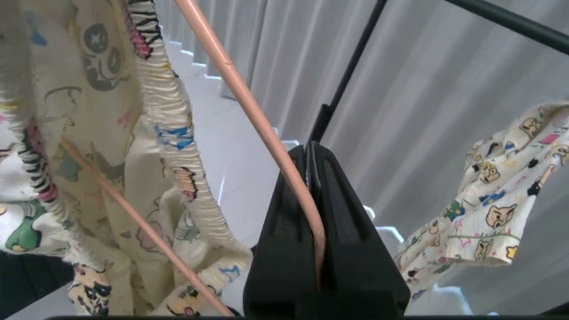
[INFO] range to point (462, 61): 1.03 m.
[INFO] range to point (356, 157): 1.51 m.
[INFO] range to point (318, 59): 1.44 m.
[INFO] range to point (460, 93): 1.07 m.
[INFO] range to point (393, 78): 1.23 m.
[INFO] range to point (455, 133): 1.13 m.
